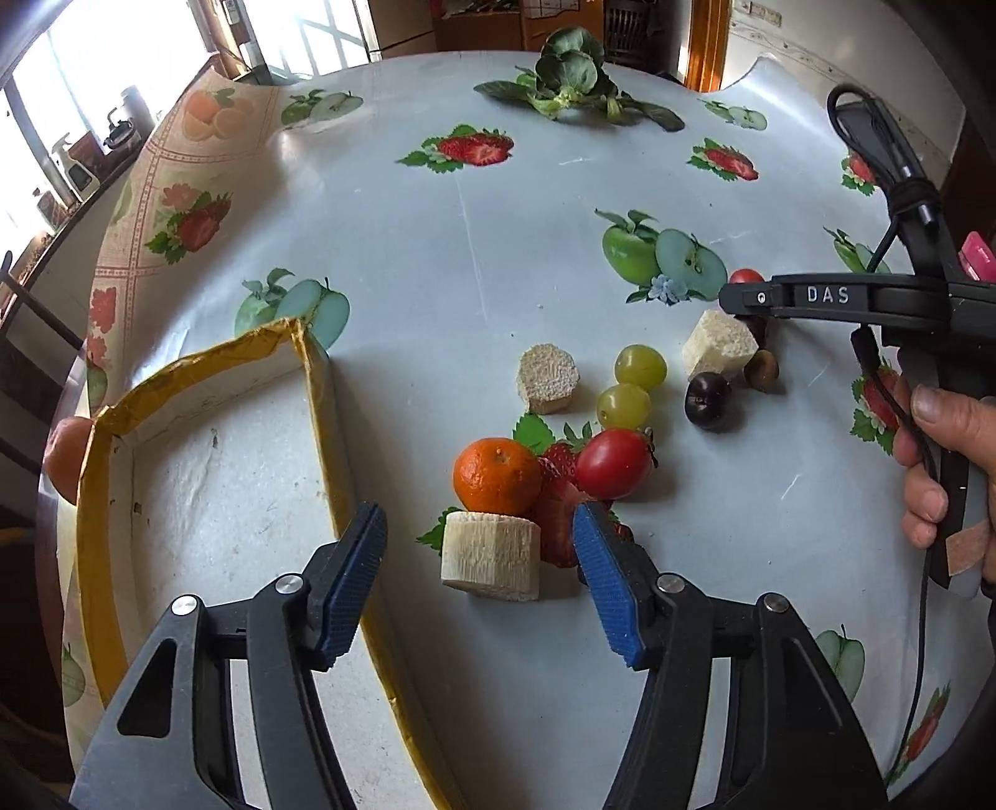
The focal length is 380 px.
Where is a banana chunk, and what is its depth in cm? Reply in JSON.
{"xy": [489, 552], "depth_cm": 12.9}
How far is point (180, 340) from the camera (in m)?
0.230
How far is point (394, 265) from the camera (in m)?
0.226
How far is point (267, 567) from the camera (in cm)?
16.1
